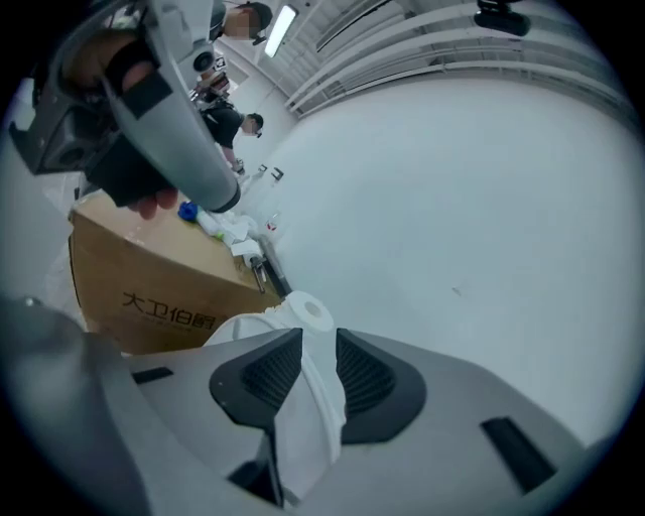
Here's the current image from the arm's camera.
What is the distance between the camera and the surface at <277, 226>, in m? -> 0.829 metres
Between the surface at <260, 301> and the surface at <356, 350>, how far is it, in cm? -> 53.2 centimetres
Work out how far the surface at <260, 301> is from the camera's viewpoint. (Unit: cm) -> 53.6 centimetres
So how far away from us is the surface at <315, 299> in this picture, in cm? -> 31.9 centimetres
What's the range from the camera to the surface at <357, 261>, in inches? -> 20.1 inches
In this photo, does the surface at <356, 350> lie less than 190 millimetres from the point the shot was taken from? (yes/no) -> Yes
